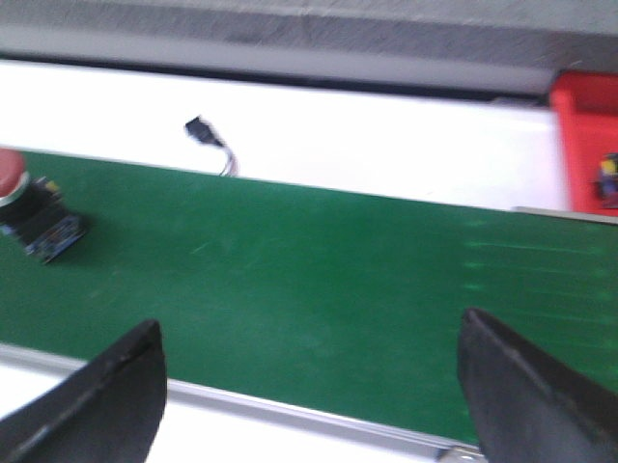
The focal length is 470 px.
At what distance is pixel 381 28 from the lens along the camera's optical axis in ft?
1.296

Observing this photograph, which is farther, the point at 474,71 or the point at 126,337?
the point at 474,71

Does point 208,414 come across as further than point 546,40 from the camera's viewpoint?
No

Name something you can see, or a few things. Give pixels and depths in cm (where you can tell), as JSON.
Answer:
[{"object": "wire", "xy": [205, 135]}, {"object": "red tray", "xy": [584, 139], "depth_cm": 41.8}]

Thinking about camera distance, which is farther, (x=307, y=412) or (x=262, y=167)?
(x=262, y=167)

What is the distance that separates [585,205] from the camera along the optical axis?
1.143 ft

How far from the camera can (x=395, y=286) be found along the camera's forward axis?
0.934 ft

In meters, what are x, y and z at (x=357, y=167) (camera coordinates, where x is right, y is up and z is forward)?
(0.040, 0.048, 0.420)

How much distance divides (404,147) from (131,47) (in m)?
0.294

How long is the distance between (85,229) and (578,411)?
0.318 m

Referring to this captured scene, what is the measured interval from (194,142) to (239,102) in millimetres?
65

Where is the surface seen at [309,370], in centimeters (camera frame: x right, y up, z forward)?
(-0.2, -8.3, 26.2)

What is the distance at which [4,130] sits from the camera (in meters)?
0.470

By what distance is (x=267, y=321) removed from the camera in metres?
0.279

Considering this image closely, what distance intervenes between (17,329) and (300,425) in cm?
18.3

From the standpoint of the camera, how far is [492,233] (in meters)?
0.299

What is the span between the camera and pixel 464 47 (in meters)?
0.395

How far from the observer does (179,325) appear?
11.08 inches
